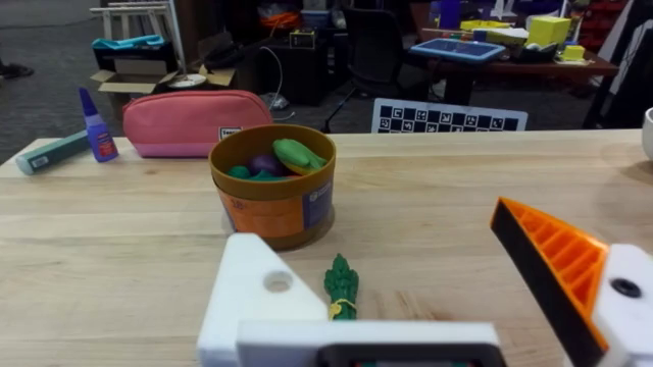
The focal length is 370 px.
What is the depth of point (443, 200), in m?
0.502
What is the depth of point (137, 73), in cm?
318.4
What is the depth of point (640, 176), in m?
0.546
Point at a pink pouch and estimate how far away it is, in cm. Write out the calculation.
Location: (196, 123)
Edge pixels: (196, 90), (196, 157)
Apparent size = 157 − 90 = 67 px
Physical size ≈ 10.6 cm
Distance = focal length × physical size / apparent size = 370 × 10.6 / 67 = 58.5 cm
